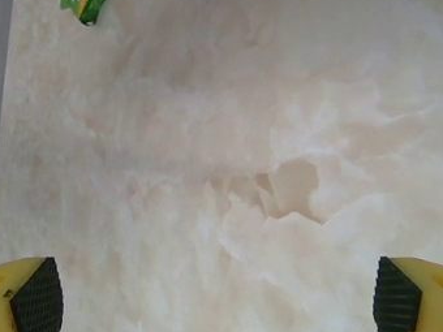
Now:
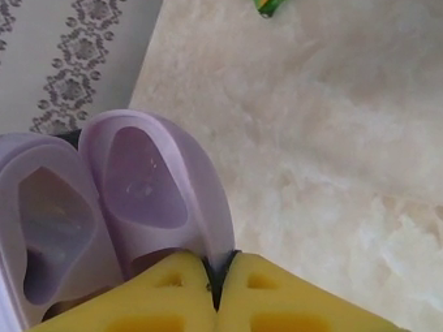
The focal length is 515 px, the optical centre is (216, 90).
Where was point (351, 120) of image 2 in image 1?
[173, 108]
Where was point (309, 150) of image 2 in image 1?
[145, 150]
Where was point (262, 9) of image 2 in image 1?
[83, 17]
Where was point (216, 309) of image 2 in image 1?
on the gripper
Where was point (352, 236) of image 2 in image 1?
[193, 229]
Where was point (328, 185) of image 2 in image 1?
[166, 182]
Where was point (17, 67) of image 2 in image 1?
out of view
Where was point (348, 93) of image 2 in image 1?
[167, 80]
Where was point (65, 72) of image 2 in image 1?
out of view
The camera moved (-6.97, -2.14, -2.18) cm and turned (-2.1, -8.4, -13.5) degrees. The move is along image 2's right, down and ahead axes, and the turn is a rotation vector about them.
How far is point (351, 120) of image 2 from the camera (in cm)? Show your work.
Match in image 1: (173, 108)
Lens distortion: small
With the camera's turn undone = (173, 108) rotated by (2.1, 8.4, 13.5) degrees = (247, 88)
Parallax in x = 247 - 351 = -104 px
Pixels from centre = 247 - 216 = 31 px
Depth = (focal length * move right - pixels from centre * move ahead) / parallax = (515 * (-6.97) - 31 * (-2.18)) / (-104) = (-3589.55 - (-67.58)) / (-104) = -3521.97 / (-104) = 33.9 cm
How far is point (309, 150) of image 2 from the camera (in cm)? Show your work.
Match in image 1: (145, 150)
Lens distortion: small
With the camera's turn undone = (145, 150) rotated by (2.1, 8.4, 13.5) degrees = (211, 121)
Parallax in x = 211 - 309 = -98 px
Pixels from centre = 211 - 216 = -5 px
Depth = (focal length * move right - pixels from centre * move ahead) / parallax = (515 * (-6.97) - (-5) * (-2.18)) / (-98) = (-3589.55 - 10.9) / (-98) = -3600.45 / (-98) = 36.7 cm
